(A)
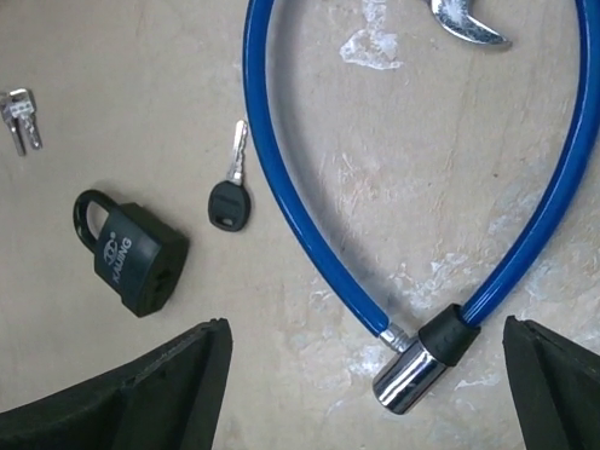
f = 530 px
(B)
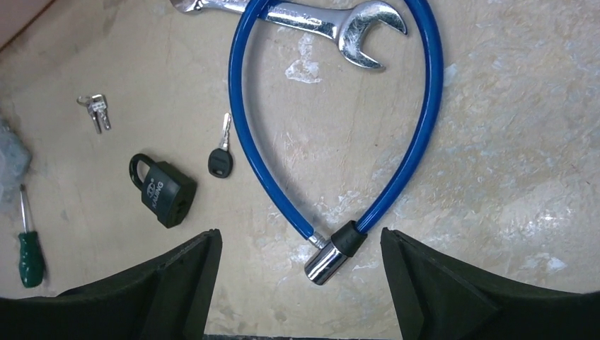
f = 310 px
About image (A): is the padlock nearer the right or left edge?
left
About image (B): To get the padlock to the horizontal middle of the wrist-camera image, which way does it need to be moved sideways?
right
